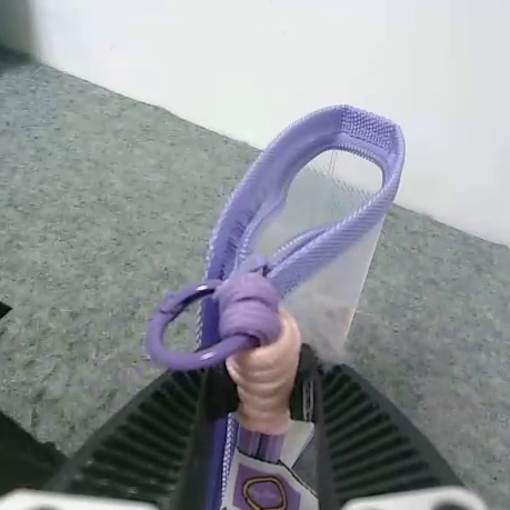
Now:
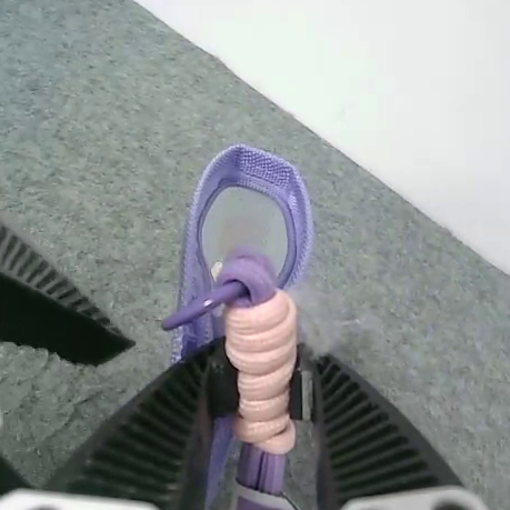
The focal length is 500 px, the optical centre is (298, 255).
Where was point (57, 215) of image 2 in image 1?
[21, 278]
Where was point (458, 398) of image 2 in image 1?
[483, 372]
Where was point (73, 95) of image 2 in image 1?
[22, 165]
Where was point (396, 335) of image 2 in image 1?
[402, 323]
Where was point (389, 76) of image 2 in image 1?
[329, 77]
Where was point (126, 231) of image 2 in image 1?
[97, 280]
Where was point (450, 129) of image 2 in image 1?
[402, 113]
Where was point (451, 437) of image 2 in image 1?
[488, 413]
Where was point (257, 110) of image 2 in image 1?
[210, 145]
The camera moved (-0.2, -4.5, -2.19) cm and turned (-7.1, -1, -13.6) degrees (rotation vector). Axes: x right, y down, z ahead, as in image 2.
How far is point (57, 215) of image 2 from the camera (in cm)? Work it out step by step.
In image 1: (21, 278)
Lens distortion: small
Corrected for the turn = (21, 278) rotated by (7.1, 1, 13.6) degrees = (39, 152)
Parallax in y = 152 - 215 = -63 px
Pixels from centre = 152 - 255 = -103 px
Depth = (focal length × move down - pixels from centre × move ahead) / parallax = (500 × (-4.5) - (-103) × (-2.19)) / (-63) = (-2250 - 225.57) / (-63) = -2475.57 / (-63) = 39.3 cm
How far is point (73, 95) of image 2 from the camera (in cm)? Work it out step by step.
In image 1: (22, 165)
Lens distortion: small
Corrected for the turn = (22, 165) rotated by (7.1, 1, 13.6) degrees = (60, 37)
Parallax in y = 37 - 95 = -58 px
Pixels from centre = 37 - 255 = -218 px
Depth = (focal length × move down - pixels from centre × move ahead) / parallax = (500 × (-4.5) - (-218) × (-2.19)) / (-58) = (-2250 - 477.42) / (-58) = -2727.42 / (-58) = 47.0 cm
